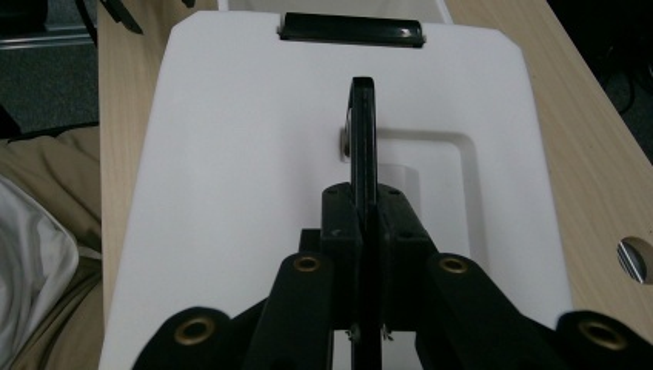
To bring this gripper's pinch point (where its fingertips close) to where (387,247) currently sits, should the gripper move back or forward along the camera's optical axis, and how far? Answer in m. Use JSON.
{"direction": "back", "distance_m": 0.036}

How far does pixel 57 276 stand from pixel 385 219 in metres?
0.418

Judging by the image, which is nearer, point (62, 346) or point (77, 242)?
point (62, 346)

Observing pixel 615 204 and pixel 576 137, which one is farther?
pixel 576 137

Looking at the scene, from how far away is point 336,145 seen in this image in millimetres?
158

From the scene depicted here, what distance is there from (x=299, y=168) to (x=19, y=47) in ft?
4.616

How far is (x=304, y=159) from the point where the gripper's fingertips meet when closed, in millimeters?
49

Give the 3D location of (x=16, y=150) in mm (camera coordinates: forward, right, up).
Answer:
(403, -375, 43)

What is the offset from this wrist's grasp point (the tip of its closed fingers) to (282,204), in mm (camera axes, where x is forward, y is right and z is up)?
(30, -27, 0)

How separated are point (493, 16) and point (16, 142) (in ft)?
2.132

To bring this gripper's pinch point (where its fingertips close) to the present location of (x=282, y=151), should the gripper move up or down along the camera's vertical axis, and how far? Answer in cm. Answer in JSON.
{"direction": "up", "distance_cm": 2.4}

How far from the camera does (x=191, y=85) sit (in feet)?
0.549

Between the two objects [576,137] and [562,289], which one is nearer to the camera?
[562,289]

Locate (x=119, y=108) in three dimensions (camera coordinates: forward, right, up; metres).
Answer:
(0.352, -0.218, 0.082)

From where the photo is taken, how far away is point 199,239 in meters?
0.144

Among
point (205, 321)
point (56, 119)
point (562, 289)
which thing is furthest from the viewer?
point (56, 119)

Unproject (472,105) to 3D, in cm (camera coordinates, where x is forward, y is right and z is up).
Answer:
(16.8, 7.4, 4.0)

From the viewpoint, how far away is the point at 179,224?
146 millimetres

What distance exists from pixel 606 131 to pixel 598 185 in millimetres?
80

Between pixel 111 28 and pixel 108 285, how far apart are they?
0.294m

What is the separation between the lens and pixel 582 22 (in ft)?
3.858

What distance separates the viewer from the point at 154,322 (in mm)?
116

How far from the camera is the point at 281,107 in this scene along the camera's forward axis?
0.536ft

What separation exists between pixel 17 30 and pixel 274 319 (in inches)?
19.79

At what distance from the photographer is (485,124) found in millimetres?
165

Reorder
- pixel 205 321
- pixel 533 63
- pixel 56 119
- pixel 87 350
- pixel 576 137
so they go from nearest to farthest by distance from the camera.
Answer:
pixel 205 321, pixel 87 350, pixel 576 137, pixel 533 63, pixel 56 119

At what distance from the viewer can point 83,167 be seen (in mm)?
403
